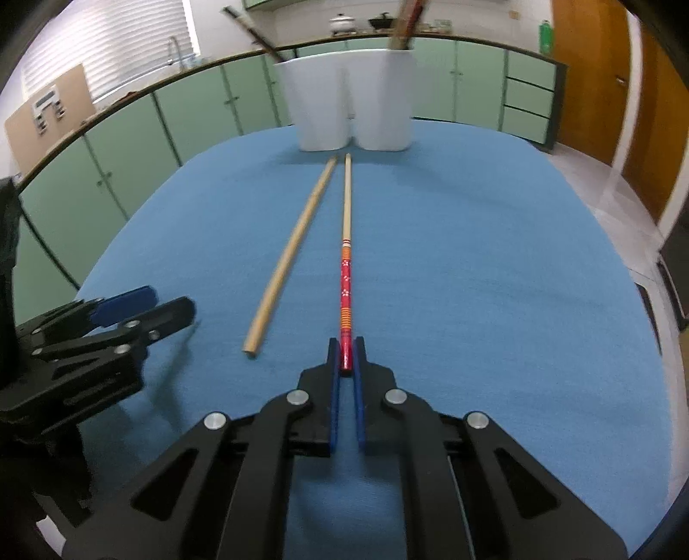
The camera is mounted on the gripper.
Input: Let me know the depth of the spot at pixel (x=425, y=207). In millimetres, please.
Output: It's roughly 199 mm from the lens.
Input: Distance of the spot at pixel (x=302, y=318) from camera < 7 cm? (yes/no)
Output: no
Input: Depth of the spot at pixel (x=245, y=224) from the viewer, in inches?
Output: 8.4 in from the camera.
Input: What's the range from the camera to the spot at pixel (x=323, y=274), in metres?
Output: It's about 0.165 m away.
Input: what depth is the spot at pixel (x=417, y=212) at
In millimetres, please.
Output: That's 196 mm.
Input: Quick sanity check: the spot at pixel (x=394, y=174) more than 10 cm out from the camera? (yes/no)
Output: yes
